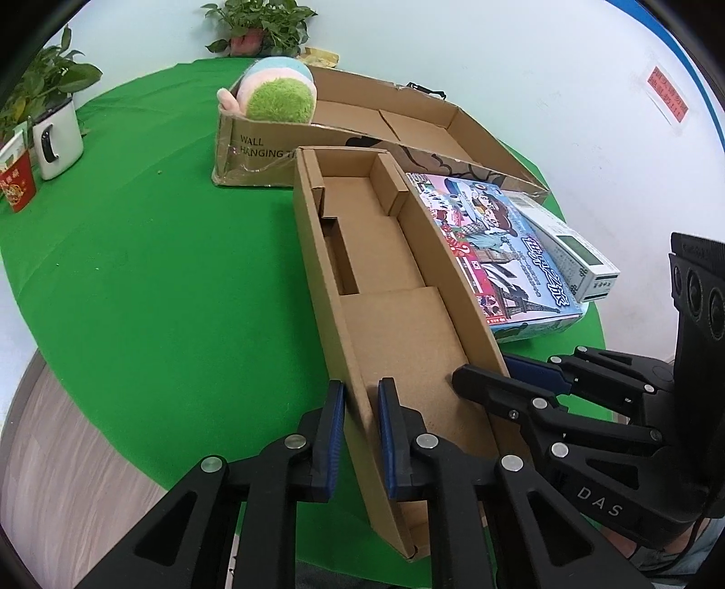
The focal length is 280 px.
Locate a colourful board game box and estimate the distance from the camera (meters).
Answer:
(493,245), 0.239 meters

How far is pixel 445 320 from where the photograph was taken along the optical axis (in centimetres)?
18.0

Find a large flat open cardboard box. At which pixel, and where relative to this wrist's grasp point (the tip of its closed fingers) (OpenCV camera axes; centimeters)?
(385, 122), offset (4.8, -42.6, 34.5)

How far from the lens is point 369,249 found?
0.210 metres

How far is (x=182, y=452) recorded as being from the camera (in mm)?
136

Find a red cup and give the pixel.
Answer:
(16, 181)

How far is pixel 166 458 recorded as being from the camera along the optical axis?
0.426 ft

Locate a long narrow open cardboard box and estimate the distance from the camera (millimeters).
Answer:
(385, 272), 203 millimeters

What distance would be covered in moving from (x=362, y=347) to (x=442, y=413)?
0.060 m

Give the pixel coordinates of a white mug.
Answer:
(56, 137)

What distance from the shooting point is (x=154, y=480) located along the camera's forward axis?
0.119m

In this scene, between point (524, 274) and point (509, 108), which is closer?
point (524, 274)

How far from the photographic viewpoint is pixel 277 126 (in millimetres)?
213

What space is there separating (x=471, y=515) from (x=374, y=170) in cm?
26.4

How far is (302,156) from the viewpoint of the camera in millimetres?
205

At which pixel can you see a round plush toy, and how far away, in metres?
[278, 95], 0.200 metres

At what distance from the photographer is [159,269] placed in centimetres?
19.1

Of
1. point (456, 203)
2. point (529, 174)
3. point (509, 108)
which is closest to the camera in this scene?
point (456, 203)

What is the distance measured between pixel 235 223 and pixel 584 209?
136.4 cm

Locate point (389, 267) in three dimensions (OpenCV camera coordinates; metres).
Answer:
(0.021, -0.034, 0.206)

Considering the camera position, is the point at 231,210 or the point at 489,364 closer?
the point at 489,364

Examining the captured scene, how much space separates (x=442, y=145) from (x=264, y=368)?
0.551 metres

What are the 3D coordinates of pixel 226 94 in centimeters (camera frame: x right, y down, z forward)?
(-13.6, -21.9, 19.1)
